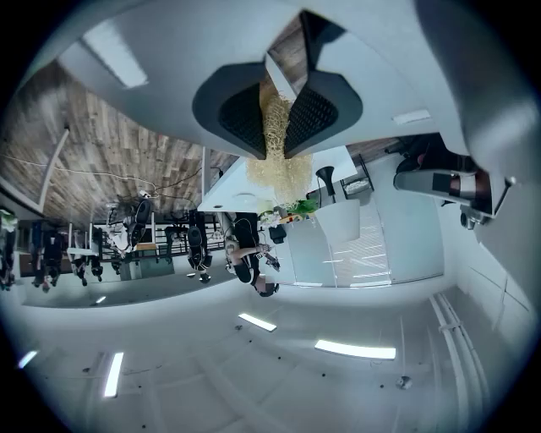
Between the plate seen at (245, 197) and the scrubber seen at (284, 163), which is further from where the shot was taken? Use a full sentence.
When the scrubber seen at (284, 163) and the plate seen at (245, 197) are compared by camera distance, the farther is the plate.
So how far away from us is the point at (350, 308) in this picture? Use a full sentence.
The camera depth at the point at (350, 308) is 208.6 centimeters.
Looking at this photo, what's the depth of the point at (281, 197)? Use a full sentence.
The depth of the point at (281, 197) is 12.2 centimeters.
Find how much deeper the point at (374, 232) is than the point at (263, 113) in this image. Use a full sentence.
Measured from the camera, the point at (374, 232) sits behind the point at (263, 113) by 184.2 centimeters.
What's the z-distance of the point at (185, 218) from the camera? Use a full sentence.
The camera sees the point at (185, 218) at a depth of 293.3 centimeters.
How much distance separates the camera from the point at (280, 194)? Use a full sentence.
The distance between the lens and the point at (280, 194) is 12.0 centimeters.
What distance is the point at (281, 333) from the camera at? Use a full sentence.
The point at (281, 333) has a depth from the camera of 249.6 centimeters.
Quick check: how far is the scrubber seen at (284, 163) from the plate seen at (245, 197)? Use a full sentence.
Taking depth into account, the scrubber seen at (284, 163) and the plate seen at (245, 197) are 70.9 centimeters apart.
